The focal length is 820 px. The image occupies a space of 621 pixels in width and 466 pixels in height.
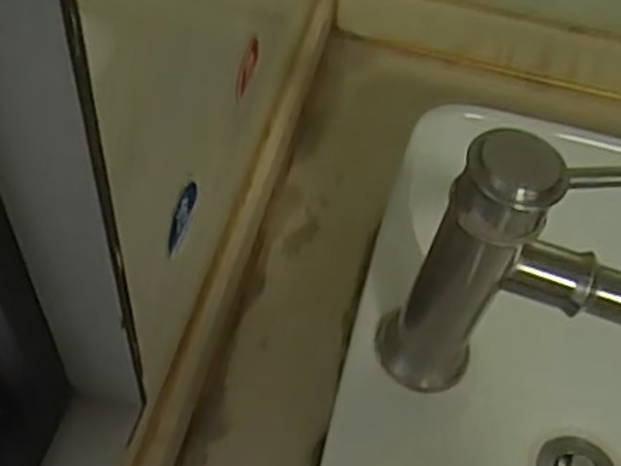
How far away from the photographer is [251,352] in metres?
0.656

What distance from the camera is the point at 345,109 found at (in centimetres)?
82.5

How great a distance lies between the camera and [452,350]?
1.665 ft

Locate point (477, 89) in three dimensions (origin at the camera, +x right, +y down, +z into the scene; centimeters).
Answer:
(18.2, -15.6, 89.1)

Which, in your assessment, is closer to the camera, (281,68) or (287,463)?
(287,463)

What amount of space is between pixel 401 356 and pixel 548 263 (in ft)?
0.429

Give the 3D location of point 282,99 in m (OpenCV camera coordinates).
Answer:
(-0.025, -0.122, 0.747)

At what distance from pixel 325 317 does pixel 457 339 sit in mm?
201

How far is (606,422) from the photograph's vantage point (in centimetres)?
74.2

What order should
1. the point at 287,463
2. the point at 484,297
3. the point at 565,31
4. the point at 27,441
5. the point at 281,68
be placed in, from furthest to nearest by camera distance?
1. the point at 565,31
2. the point at 281,68
3. the point at 287,463
4. the point at 27,441
5. the point at 484,297

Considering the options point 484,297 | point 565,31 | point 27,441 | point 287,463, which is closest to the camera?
point 484,297

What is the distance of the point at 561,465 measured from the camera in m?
0.620

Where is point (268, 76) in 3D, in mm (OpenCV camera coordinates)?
(-37, -139, 730)

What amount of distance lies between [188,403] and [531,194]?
0.317 meters

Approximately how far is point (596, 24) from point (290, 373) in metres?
0.485

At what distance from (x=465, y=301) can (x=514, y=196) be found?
0.291 ft

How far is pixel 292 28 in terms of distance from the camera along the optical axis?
2.580 feet

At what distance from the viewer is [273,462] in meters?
0.607

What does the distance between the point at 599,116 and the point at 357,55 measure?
27.0 cm

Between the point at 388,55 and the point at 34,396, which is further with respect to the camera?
the point at 388,55

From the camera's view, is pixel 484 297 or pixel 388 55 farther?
pixel 388 55

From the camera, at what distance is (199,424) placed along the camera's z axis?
62.1cm

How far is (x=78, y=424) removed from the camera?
19.96 inches
